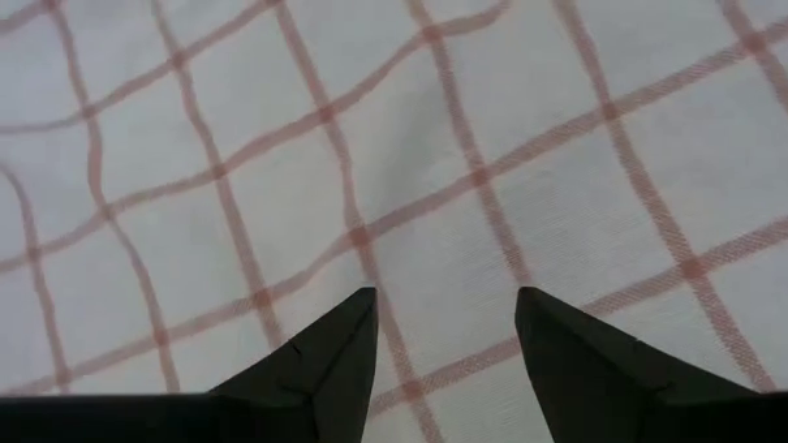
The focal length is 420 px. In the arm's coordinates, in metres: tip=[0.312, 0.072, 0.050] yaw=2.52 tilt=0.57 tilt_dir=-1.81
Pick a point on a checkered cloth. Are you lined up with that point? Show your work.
Checkered cloth: at (274, 154)
Where the gripper would land: (476, 308)
Error right in the picture ≈ -0.088 m
Error up in the picture ≈ 0.066 m
Picture right, in the arm's axes = (cos(yaw), sin(yaw)) = (cos(2.52), sin(2.52)) = (-0.813, 0.582)
Picture up, in the arm's axes = (-sin(yaw), cos(yaw)) = (-0.582, -0.813)
Move = error right × picture right + error up × picture up = -0.088 × (-0.813, 0.582) + 0.066 × (-0.582, -0.813) = (0.033, -0.105) m
Target = tip + move = (0.312, 0.072) + (0.033, -0.105) = (0.345, -0.033) m
Distance to move = √(0.033² + (-0.105)²) = 0.110 m
Lined up (within 0.02 m)? 0.110 ≥ 0.02, so no
